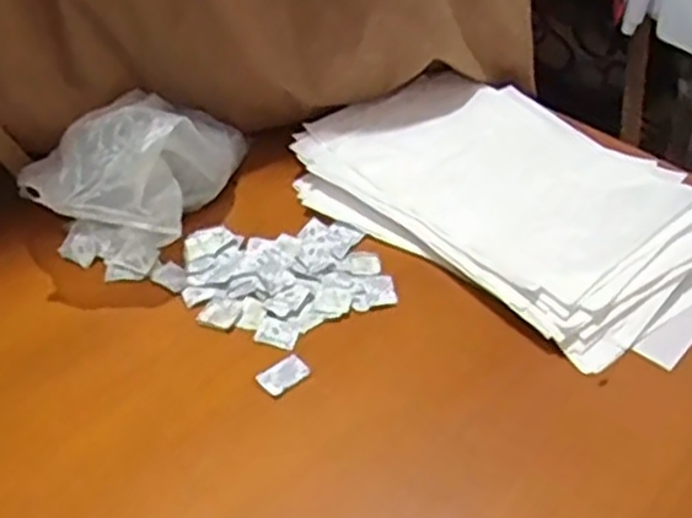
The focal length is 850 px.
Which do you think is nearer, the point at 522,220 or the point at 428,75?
the point at 522,220

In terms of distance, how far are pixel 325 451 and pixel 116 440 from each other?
6.69 inches

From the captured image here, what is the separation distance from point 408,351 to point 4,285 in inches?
16.61

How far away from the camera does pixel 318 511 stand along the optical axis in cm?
67.4

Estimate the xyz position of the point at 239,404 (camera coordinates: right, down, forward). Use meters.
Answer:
(-0.090, 0.123, 0.742)

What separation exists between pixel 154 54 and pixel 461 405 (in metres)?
0.485

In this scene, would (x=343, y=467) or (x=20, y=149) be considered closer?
(x=343, y=467)

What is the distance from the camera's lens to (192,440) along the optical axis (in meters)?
0.713

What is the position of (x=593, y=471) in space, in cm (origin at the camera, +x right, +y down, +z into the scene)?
(19.1, 16.4, 66.9)

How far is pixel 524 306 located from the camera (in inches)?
30.50

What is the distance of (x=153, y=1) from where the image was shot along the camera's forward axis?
830mm

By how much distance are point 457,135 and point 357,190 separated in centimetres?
15.3

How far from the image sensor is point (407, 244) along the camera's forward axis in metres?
0.874

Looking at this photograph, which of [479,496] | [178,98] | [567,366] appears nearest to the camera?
[479,496]

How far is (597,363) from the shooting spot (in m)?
0.751

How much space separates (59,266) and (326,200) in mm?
285

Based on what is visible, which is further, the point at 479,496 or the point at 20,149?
the point at 20,149

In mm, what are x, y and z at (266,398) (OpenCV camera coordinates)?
(-68, 119, 748)

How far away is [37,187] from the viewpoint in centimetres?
82.9

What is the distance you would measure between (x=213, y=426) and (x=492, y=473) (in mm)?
230

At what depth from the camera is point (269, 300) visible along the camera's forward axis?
2.713ft

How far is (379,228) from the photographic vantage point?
0.889m

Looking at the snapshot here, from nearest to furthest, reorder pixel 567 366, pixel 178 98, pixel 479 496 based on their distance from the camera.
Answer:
pixel 479 496 < pixel 567 366 < pixel 178 98
